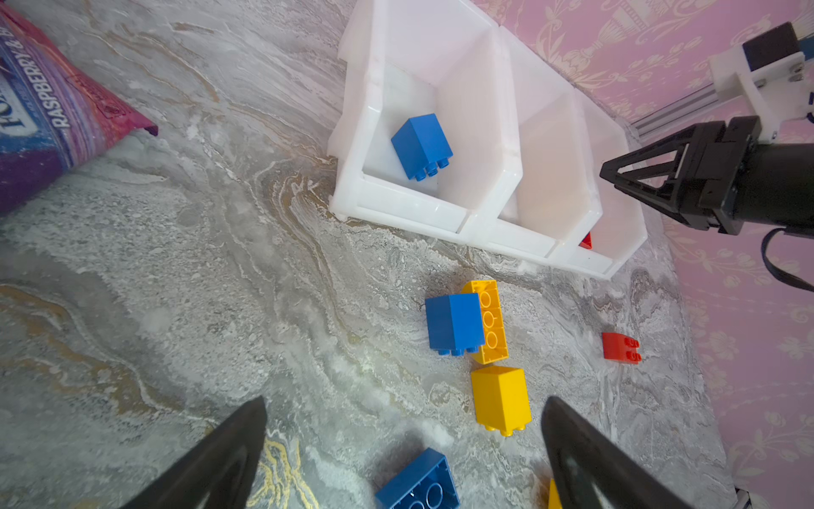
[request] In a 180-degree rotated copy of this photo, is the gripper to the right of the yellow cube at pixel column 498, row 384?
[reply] yes
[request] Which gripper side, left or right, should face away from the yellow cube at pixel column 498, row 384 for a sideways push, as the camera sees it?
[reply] left
